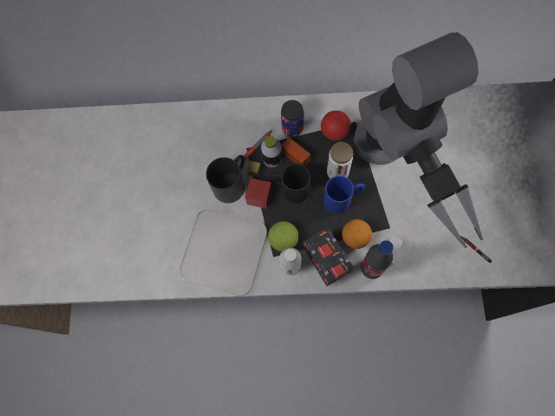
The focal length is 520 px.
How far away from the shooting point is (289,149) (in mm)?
1427

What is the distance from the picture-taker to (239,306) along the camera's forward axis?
219.5 centimetres

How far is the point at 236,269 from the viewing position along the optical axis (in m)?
1.373

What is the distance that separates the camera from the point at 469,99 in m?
1.500

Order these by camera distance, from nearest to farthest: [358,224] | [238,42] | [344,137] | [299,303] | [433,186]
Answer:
1. [433,186]
2. [358,224]
3. [344,137]
4. [299,303]
5. [238,42]

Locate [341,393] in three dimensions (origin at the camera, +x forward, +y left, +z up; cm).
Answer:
(207.5, -25.3, -73.8)

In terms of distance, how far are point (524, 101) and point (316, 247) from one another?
2.432 ft

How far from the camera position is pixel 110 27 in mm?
2651

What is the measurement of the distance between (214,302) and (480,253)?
4.240ft

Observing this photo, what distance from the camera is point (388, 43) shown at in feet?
8.380

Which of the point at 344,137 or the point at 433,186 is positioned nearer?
the point at 433,186

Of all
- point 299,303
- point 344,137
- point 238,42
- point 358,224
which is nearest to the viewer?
point 358,224

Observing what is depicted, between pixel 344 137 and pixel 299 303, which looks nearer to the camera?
pixel 344 137

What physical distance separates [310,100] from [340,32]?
4.002 feet

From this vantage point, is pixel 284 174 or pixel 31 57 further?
pixel 31 57

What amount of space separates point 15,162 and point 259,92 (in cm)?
128.3

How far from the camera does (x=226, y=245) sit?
4.570 feet

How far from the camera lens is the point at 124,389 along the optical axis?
2110 millimetres

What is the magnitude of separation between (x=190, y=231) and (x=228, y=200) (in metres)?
0.134

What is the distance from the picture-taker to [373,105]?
124.1 cm

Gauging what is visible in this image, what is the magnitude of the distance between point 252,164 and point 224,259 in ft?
0.893

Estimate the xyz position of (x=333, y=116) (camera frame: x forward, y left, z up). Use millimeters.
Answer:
(1416, -151, 248)

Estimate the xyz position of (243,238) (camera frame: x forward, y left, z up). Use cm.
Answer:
(139.7, 9.2, -8.3)
